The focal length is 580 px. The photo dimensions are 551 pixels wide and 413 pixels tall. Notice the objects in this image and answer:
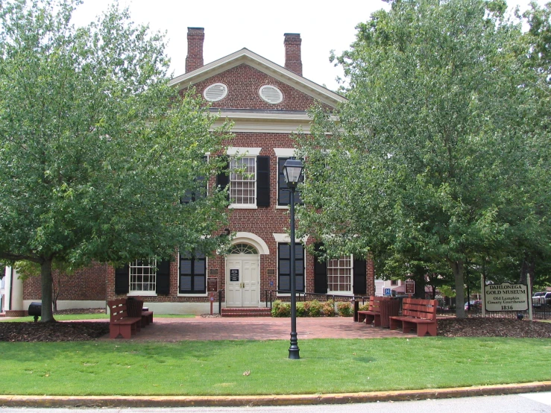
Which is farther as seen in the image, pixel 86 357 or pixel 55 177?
pixel 55 177

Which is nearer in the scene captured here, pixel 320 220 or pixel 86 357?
pixel 86 357

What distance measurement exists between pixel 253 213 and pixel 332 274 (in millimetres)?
4133

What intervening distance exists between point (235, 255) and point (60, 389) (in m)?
15.9

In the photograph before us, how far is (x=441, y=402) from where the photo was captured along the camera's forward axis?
8148 millimetres

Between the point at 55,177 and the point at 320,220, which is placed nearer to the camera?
the point at 55,177

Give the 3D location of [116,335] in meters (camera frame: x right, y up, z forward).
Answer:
(-3.70, -3.00, 13.52)

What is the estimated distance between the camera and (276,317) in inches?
836

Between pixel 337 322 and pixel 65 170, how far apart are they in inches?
381

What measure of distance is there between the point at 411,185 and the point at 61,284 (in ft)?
55.7

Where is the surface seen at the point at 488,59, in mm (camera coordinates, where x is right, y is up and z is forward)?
(5694, 3932, 15500)

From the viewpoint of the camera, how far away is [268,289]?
23.4 meters

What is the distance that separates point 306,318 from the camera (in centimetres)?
2025

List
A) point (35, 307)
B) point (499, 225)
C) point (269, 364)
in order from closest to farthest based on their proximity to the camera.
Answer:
point (269, 364) < point (499, 225) < point (35, 307)

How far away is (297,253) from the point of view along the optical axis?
24250 mm

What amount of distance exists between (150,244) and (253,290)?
9975 mm

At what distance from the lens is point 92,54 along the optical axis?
48.7 ft

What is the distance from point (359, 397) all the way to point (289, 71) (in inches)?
705

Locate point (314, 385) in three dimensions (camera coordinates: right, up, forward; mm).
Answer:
(570, -2635, 8531)

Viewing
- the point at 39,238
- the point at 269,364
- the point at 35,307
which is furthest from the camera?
the point at 35,307

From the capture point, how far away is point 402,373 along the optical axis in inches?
374

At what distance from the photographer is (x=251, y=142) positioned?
2406cm

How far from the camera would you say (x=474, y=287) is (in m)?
32.5
